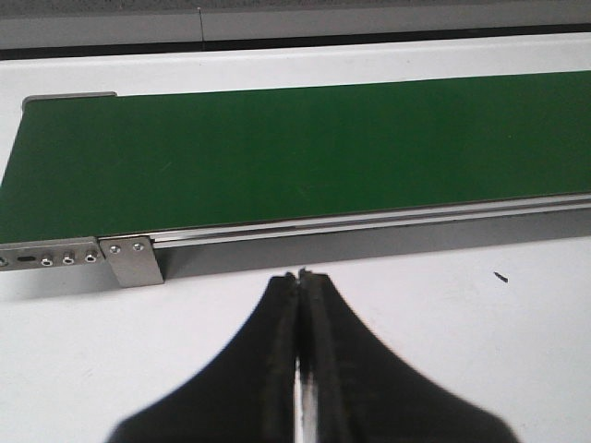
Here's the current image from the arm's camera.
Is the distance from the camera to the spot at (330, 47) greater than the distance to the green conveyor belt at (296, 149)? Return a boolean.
true
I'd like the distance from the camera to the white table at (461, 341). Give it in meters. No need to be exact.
about 0.36 m
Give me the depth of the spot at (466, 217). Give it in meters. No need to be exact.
about 0.37 m
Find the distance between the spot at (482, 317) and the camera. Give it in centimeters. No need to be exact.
about 37 cm
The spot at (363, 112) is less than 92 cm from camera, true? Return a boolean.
true
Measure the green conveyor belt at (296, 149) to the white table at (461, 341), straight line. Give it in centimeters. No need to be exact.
about 20 cm
